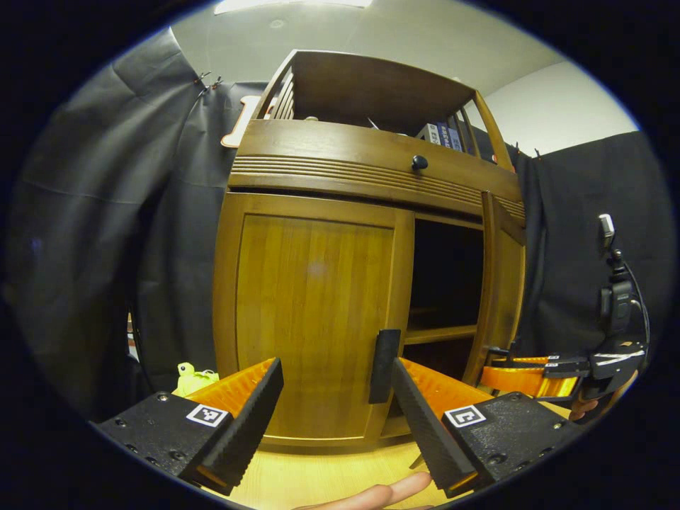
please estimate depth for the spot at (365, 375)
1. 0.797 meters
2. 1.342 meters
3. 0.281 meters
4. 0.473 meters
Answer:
3.
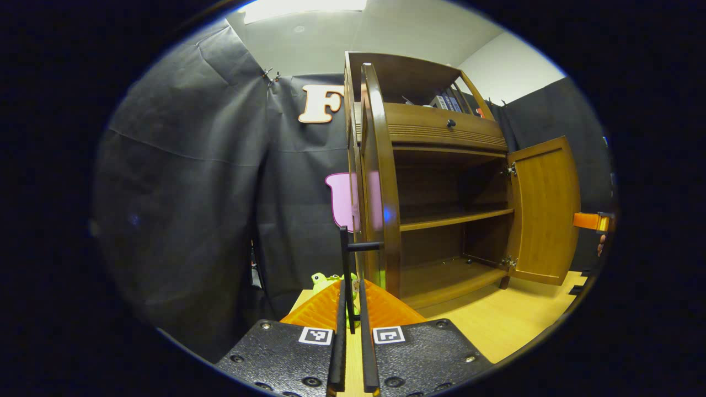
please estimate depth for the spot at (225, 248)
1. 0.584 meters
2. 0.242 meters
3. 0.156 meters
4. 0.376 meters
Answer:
4.
